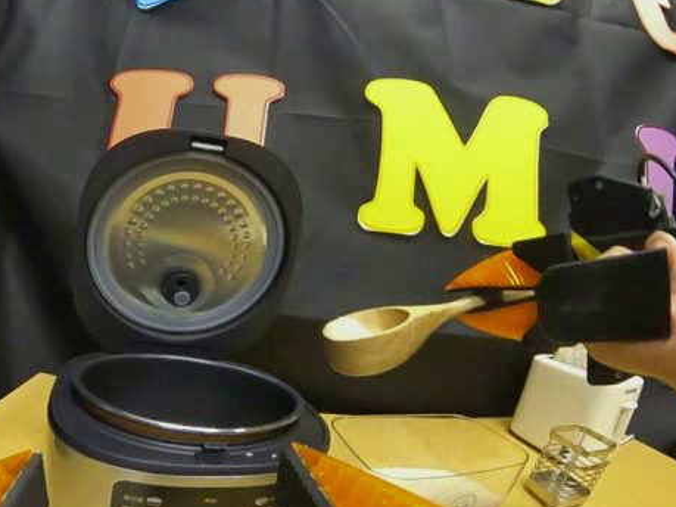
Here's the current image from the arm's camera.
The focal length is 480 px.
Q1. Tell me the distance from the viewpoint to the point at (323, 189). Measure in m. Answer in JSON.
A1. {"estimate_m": 0.745}

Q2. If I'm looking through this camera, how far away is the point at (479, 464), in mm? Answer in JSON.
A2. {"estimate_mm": 567}

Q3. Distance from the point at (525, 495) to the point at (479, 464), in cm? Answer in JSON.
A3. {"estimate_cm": 9.7}

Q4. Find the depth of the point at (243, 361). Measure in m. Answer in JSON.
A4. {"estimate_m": 0.727}

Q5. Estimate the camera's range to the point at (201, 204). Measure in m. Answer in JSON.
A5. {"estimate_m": 0.412}

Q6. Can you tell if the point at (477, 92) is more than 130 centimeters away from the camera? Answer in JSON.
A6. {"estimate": false}

